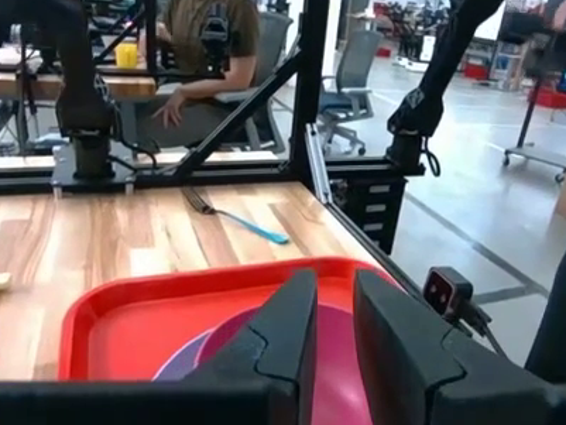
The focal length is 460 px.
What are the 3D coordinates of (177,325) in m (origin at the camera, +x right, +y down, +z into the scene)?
(-0.108, 0.116, 0.472)

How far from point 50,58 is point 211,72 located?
1.974ft

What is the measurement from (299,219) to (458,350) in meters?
0.66

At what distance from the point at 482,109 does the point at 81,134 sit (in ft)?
17.65

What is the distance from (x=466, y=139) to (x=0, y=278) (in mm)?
4657

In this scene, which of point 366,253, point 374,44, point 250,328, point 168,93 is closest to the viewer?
point 250,328

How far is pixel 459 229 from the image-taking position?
2660 mm

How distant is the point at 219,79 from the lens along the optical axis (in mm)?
1873

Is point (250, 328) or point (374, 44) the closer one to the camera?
point (250, 328)

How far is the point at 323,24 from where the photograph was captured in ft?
2.49

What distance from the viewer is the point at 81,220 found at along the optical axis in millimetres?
667

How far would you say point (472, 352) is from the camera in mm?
65

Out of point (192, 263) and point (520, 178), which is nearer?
point (192, 263)

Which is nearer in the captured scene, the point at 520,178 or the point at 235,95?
the point at 235,95

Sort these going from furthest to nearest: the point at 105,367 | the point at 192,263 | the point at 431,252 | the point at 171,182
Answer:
the point at 431,252 → the point at 171,182 → the point at 192,263 → the point at 105,367

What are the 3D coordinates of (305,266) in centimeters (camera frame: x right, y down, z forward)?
(2.8, 6.6, 56.4)

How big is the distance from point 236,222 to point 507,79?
569.0 cm

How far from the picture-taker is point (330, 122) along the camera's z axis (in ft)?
11.36

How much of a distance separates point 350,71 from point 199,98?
6.479 ft

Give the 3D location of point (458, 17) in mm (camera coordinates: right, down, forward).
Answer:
(290, -323, 745)

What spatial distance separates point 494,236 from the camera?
8.566ft

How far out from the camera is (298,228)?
69.6 cm

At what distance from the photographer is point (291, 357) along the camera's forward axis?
6.6cm
